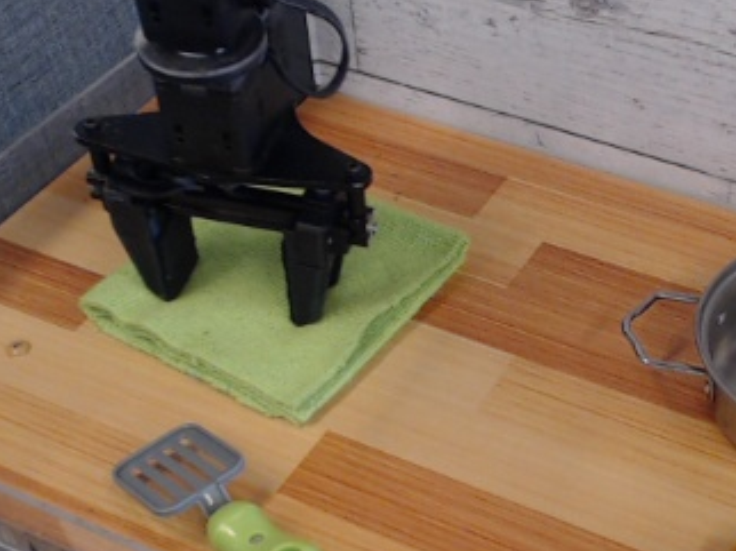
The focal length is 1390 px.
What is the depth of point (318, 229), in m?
0.465
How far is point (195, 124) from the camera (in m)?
0.445
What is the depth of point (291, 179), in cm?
45.9
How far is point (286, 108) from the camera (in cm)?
47.8
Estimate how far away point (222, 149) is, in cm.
45.0
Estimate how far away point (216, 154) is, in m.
0.452
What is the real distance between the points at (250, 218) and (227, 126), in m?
0.045
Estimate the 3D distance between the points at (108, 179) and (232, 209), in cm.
4.5
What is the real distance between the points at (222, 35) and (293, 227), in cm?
7.4
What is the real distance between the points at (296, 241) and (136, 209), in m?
0.058
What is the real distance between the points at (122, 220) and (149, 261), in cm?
1.9
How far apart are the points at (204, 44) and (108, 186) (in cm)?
8.0
